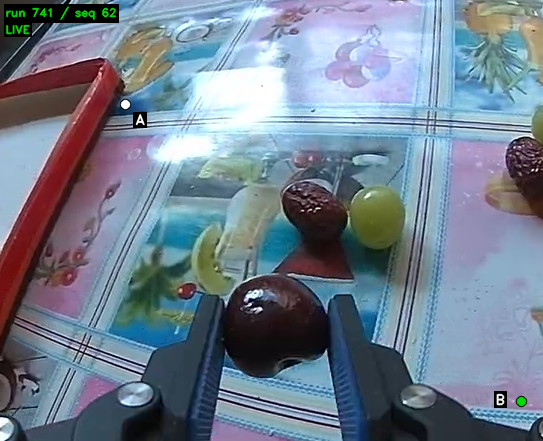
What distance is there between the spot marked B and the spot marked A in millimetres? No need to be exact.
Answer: around 305mm
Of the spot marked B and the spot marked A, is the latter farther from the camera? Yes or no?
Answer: yes
